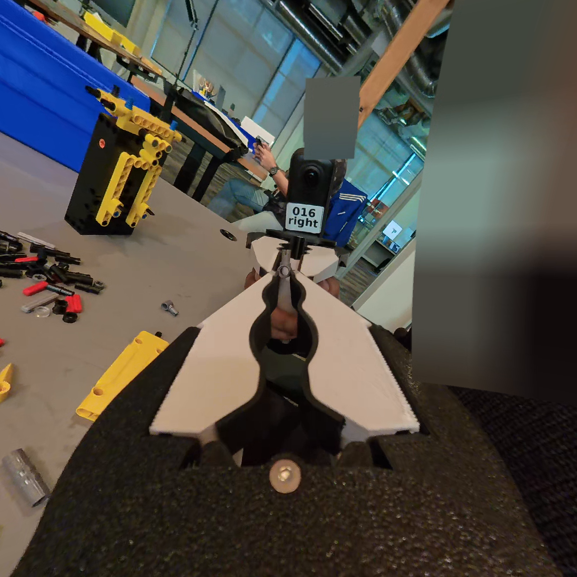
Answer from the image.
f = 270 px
Seen from the camera, of the yellow panel at x=122, y=373 and the blue bin at x=30, y=79 the further one is the blue bin.
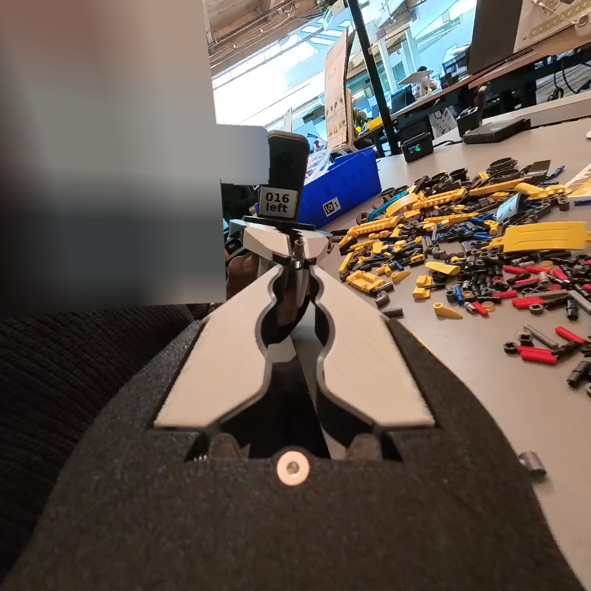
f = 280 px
Seen from the camera, of the dark knitted sleeve at x=61, y=375 and the spot at x=420, y=298 the further one is the spot at x=420, y=298.
